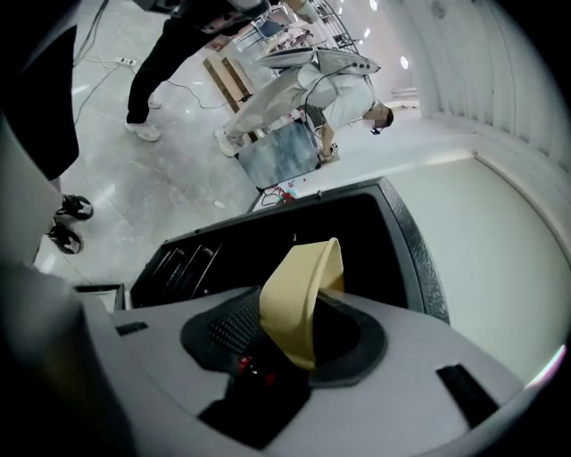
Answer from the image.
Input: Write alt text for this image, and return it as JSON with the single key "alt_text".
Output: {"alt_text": "Fisheye view of a gripper at a tan cup-like object beside an open black container, with people in the background"}
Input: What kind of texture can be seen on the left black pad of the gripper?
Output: It has a grid of small raised bumps or ridges.
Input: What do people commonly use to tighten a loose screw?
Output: A screwdriver
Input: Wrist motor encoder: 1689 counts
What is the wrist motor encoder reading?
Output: 1689 counts
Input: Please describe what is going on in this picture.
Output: A gripper with black pads is at a tan, curved, cup-like object near an open black container, while people stand or bend over in a room behind it.
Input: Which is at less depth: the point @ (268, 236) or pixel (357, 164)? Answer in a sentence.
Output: Comparing the point @ (268, 236) with pixel (357, 164), the nearer to the camera is the point @ (268, 236).
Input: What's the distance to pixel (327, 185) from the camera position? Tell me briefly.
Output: From the lens, pixel (327, 185) is about 1336 millimetres away.
